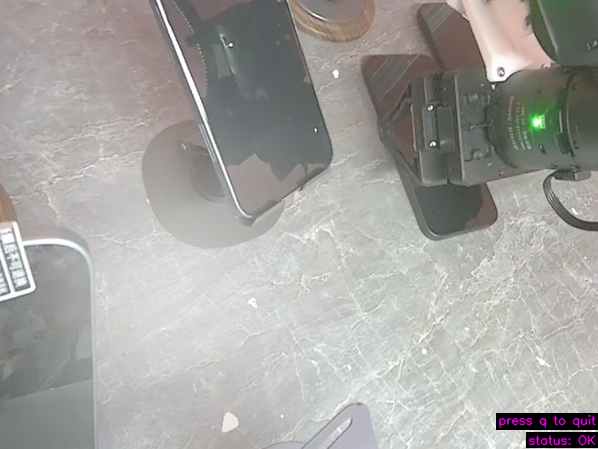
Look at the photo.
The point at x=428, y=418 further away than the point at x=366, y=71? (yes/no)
No.

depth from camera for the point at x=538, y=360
37.2 cm.

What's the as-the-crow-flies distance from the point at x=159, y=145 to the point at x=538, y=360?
28.7 cm.

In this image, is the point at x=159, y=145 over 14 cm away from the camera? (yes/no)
Yes.

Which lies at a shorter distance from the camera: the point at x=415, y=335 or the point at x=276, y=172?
The point at x=276, y=172.

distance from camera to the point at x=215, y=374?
30.2 cm.

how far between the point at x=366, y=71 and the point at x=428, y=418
23.9 cm.

